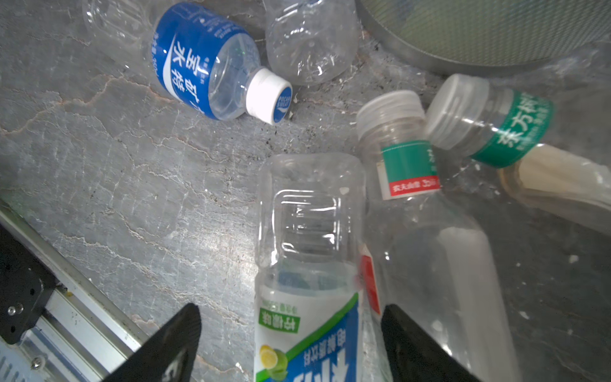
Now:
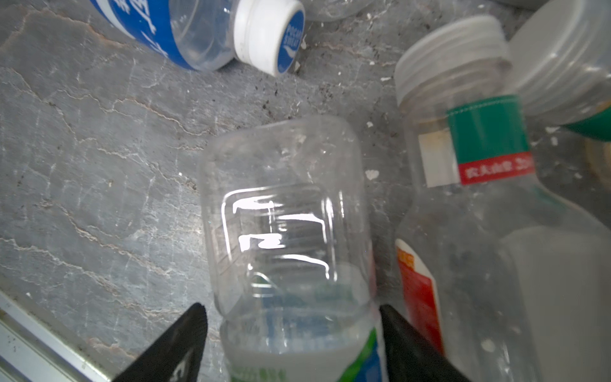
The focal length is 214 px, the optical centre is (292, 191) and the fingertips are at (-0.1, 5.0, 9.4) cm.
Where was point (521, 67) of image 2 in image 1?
[430, 120]
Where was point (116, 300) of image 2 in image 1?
[154, 285]
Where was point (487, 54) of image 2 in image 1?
[409, 114]
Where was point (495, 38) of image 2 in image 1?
[414, 104]
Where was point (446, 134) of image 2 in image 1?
[383, 162]
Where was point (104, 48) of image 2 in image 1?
[158, 103]
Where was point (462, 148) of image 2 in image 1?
[393, 172]
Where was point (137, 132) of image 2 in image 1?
[177, 160]
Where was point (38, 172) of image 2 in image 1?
[106, 188]
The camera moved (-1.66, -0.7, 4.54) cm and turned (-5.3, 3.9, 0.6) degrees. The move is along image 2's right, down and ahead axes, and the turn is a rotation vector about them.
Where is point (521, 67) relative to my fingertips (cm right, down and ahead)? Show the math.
In image 1: (430, 120)
Lens distortion: small
With the camera's turn undone = (430, 120) rotated by (5.3, -3.9, -0.6) degrees = (414, 99)
Shift in x = 414 - 521 = -107 px
Pixels from centre = 414 - 292 = 122 px
Depth = (focal length * move right - pixels from centre * move ahead) / shift = (214 * (-1.66) - 122 * 4.54) / (-107) = (-355.24 - 553.88) / (-107) = -909.12 / (-107) = 8.5 cm
Right of the camera ~ 9.1 cm
Down from the camera ~ -4.6 cm
Offset = (right, down, depth) - fingertips = (9.1, -4.6, 8.5) - (-0.1, 5.0, 9.4) = (9.2, -9.6, -0.9) cm
Would the fingertips close on that exact spot? no
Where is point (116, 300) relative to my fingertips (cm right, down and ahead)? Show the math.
In image 1: (154, 285)
Lens distortion: small
With the camera's turn undone = (154, 285) rotated by (5.3, -3.9, -0.6) degrees = (139, 268)
Shift in y = 268 - 300 = -32 px
Pixels from centre = 268 - 191 = 77 px
Depth = (focal length * move down - pixels from centre * move ahead) / shift = (214 * (-0.7) - 77 * 4.54) / (-32) = (-149.8 - 349.58) / (-32) = -499.38 / (-32) = 15.6 cm
Right of the camera ~ -12.8 cm
Down from the camera ~ 7.4 cm
Offset = (right, down, depth) - fingertips = (-12.8, 7.4, 15.6) - (-0.1, 5.0, 9.4) = (-12.7, 2.4, 6.2) cm
Would the fingertips close on that exact spot? no
